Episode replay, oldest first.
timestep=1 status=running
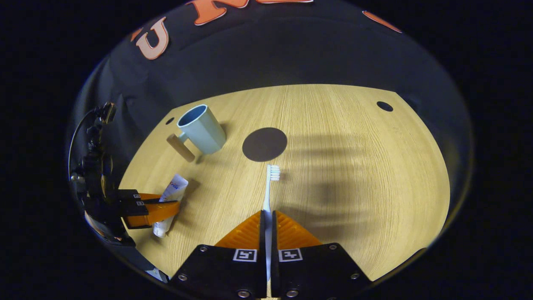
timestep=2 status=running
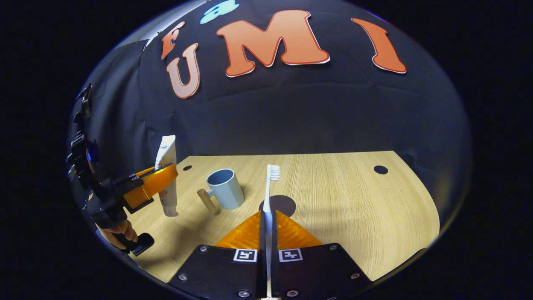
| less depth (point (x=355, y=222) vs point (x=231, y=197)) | point (x=355, y=222) |
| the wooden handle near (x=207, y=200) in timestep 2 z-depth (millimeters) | 261 |
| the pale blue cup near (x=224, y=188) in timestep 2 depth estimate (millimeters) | 286 |
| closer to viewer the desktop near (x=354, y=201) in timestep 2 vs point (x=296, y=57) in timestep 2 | desktop near (x=354, y=201) in timestep 2 |
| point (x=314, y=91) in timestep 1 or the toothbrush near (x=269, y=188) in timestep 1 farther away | point (x=314, y=91) in timestep 1 |
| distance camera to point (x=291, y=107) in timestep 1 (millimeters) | 334 |
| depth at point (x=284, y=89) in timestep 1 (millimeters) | 411 |
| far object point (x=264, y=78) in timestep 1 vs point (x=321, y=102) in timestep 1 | point (x=264, y=78) in timestep 1 |
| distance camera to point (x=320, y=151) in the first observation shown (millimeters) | 229 |
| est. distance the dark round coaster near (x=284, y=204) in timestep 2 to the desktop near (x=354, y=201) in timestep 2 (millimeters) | 179 |
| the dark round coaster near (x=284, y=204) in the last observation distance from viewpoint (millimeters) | 310 |
